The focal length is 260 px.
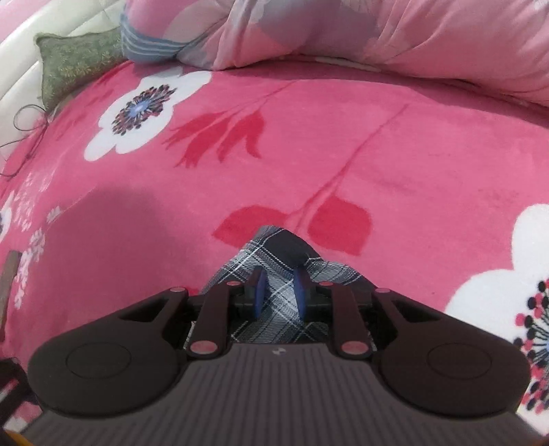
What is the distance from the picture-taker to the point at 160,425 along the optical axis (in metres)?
0.033

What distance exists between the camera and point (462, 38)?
148mm

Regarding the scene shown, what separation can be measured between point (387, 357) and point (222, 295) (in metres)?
0.059

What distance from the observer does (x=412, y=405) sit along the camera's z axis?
0.037 meters

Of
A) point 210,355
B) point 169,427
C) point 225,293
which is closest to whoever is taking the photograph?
point 169,427

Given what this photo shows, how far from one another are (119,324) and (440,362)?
8.8cm

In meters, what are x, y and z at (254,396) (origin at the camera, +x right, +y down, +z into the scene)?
(-0.005, 0.035, 0.043)

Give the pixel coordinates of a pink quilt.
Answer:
(343, 38)

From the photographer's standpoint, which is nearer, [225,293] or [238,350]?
[238,350]

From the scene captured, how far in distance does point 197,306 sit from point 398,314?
0.225 feet

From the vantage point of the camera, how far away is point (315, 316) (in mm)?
91

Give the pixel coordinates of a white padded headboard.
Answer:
(21, 58)

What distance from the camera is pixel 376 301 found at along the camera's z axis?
8.3cm

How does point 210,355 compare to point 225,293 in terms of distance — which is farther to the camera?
point 225,293

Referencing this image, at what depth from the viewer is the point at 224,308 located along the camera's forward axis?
79mm

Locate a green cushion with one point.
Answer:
(76, 65)

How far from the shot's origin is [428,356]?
50 mm

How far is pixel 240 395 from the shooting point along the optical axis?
4.4 centimetres

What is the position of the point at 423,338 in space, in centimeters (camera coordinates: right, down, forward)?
(3.9, 3.2, 5.7)
